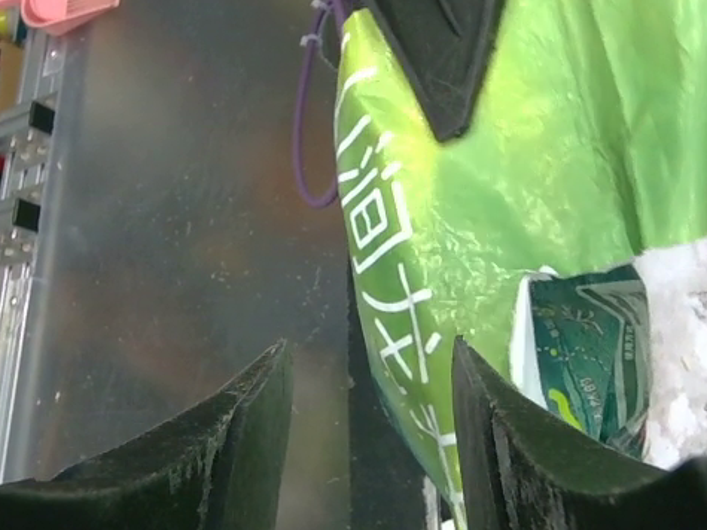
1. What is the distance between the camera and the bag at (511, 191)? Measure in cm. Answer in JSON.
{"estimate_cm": 19.8}
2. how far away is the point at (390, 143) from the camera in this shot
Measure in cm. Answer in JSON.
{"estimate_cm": 21.2}
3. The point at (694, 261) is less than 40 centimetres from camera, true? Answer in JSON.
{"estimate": true}
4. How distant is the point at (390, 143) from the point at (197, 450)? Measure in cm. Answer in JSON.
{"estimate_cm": 15.0}
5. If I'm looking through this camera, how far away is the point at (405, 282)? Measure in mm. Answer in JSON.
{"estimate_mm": 203}
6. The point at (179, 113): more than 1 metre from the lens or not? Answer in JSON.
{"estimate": false}
